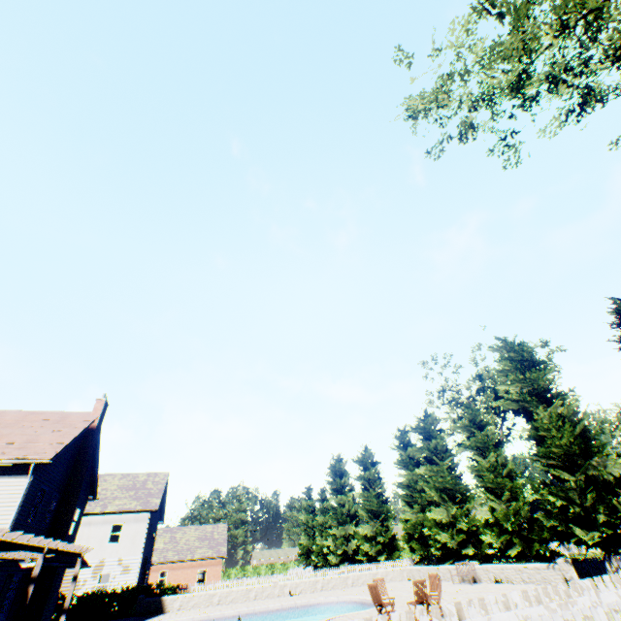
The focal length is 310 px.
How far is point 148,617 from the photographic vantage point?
1895 cm

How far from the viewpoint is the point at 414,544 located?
86.7 ft

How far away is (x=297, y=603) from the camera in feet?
61.5

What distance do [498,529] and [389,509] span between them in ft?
50.7

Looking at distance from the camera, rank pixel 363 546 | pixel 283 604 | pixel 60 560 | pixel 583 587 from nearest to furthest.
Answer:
pixel 583 587 < pixel 60 560 < pixel 283 604 < pixel 363 546

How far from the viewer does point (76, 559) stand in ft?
62.2

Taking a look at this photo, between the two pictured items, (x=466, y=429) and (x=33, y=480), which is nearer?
(x=33, y=480)

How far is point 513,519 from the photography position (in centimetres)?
2048

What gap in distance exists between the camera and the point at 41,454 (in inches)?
621

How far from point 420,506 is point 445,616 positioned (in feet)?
95.1

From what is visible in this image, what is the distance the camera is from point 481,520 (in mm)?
20781

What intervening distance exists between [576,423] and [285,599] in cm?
2142

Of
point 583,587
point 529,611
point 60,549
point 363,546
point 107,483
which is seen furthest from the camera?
point 107,483

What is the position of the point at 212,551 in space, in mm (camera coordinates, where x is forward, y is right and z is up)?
(45219, -14343, -35115)

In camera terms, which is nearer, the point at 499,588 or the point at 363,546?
the point at 499,588

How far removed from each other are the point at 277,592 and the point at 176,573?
97.5 feet

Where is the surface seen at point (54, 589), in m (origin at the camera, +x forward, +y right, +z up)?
(19.02, -15.66, -17.08)

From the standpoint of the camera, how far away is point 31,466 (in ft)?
50.3

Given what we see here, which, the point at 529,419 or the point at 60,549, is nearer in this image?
the point at 60,549

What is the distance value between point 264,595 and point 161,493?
633 inches

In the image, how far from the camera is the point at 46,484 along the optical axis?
16375 millimetres

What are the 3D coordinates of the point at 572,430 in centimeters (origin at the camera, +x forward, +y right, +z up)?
(1856, 1569, -716)

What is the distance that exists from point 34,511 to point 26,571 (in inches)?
108
